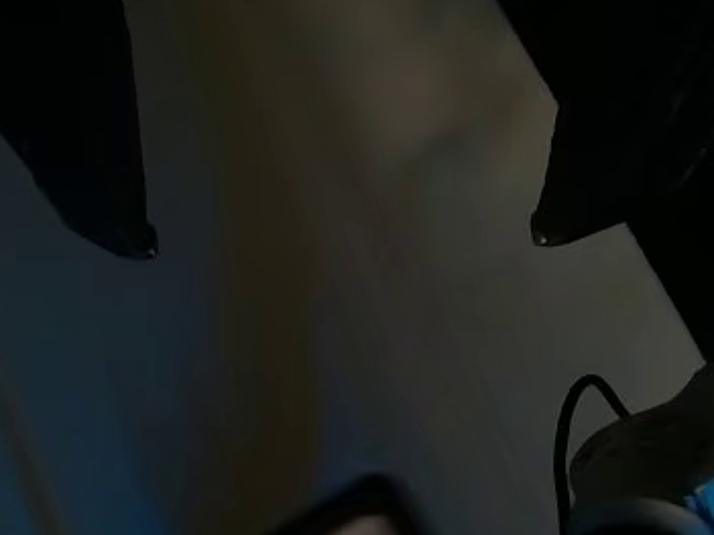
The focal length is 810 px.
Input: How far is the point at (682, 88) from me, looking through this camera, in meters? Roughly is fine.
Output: approximately 0.08 meters
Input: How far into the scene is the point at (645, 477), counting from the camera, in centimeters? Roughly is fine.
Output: approximately 26 centimeters
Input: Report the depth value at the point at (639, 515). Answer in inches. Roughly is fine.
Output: approximately 10 inches
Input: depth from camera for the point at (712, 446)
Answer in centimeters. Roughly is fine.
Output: approximately 27 centimeters
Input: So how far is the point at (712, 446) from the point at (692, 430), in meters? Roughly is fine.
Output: approximately 0.01 meters
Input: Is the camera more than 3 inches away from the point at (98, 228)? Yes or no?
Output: yes
